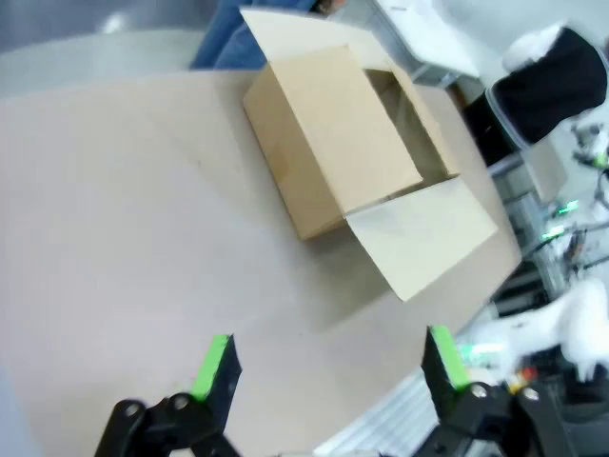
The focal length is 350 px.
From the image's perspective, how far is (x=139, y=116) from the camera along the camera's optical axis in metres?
0.43

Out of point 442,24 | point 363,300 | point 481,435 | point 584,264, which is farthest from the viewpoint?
point 584,264

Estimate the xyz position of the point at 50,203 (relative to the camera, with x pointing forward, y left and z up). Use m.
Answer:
(0.330, 0.299, 0.036)

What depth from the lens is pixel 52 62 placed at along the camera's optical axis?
1.16m

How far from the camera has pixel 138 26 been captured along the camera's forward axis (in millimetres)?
1454

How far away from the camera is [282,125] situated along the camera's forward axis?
0.46 metres

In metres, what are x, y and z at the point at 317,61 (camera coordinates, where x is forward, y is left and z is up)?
(0.452, -0.018, 0.246)

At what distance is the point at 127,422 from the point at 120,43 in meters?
1.86

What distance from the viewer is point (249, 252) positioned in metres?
0.45

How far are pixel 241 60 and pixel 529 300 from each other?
6.312 feet

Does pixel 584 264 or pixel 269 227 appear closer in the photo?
pixel 269 227

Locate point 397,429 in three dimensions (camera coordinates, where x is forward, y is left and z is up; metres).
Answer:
(0.650, -0.202, -0.426)

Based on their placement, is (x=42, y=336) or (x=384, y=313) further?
(x=384, y=313)

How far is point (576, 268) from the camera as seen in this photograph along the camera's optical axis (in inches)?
66.69

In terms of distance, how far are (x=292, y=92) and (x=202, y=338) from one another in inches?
13.13

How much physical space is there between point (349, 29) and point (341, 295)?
1.672ft

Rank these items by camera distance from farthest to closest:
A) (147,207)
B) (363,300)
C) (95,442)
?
(363,300)
(147,207)
(95,442)

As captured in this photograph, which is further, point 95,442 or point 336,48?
point 336,48

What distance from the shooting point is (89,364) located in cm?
30.2

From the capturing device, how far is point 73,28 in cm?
125.3

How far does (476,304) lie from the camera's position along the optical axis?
27.84 inches

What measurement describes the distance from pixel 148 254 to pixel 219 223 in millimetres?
103

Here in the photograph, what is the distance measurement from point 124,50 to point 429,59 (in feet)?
4.58
